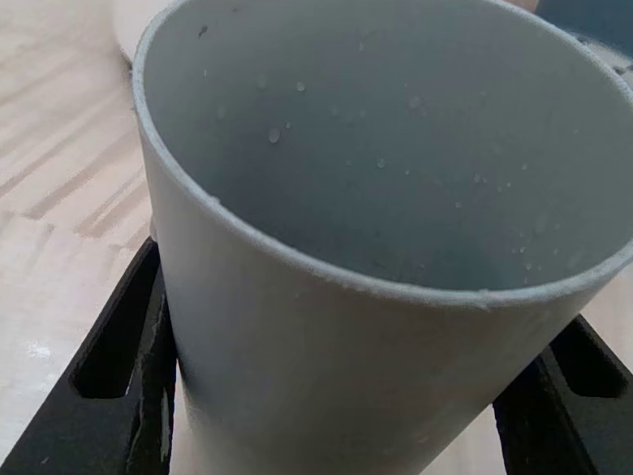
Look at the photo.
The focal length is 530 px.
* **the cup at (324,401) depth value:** 0.069 meters
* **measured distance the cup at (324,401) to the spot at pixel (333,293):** 0.022 meters
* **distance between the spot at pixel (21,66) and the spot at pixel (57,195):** 0.119 meters
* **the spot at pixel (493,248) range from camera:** 0.113 meters
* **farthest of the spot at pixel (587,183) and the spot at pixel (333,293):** the spot at pixel (587,183)
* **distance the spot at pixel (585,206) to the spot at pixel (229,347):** 0.062 meters
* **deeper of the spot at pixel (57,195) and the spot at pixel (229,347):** the spot at pixel (57,195)
